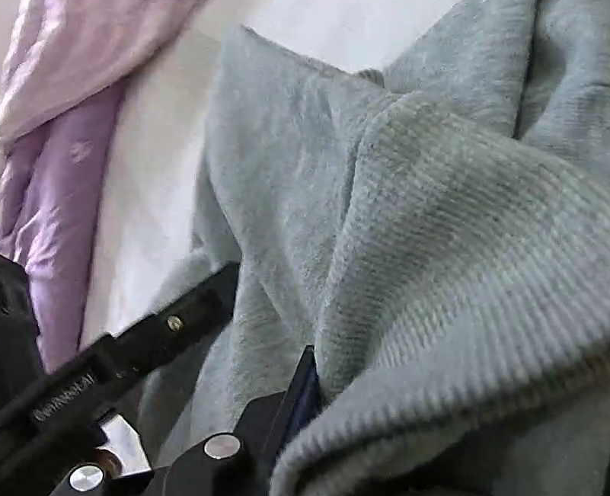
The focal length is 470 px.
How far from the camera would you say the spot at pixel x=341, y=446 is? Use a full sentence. The spot at pixel x=341, y=446 appears at a camera distance of 6.9 centimeters.
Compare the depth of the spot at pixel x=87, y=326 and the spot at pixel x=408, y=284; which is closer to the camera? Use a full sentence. Checking the spot at pixel x=87, y=326 against the spot at pixel x=408, y=284, the one with less depth is the spot at pixel x=408, y=284.
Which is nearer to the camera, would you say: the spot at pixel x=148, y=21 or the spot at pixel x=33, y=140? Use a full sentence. The nearer to the camera, of the spot at pixel x=148, y=21 and the spot at pixel x=33, y=140, is the spot at pixel x=148, y=21.
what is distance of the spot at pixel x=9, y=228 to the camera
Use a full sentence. The estimated depth of the spot at pixel x=9, y=228 from the camera is 108.1 centimeters.
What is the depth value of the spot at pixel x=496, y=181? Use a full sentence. From the viewpoint of this photo, the spot at pixel x=496, y=181 is 7.8 centimeters away.
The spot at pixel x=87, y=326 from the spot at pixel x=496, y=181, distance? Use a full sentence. distance from the spot at pixel x=87, y=326 to the spot at pixel x=496, y=181 is roughly 92.8 centimeters
